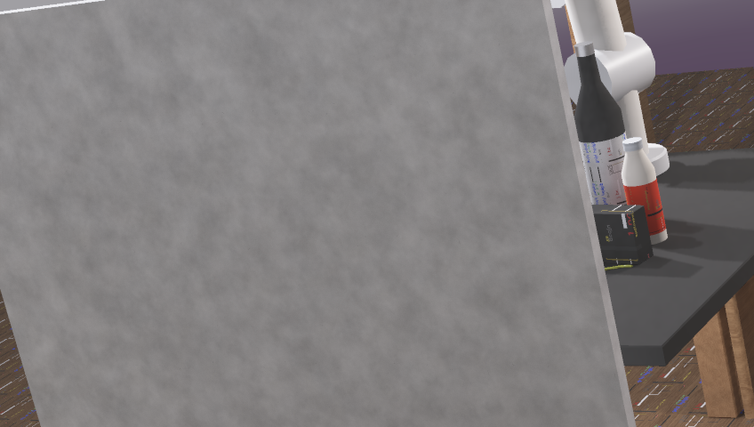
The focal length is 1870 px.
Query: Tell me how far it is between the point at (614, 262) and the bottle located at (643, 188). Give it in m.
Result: 0.12 meters
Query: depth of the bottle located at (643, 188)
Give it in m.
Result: 2.85 meters
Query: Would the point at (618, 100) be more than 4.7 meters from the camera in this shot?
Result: no
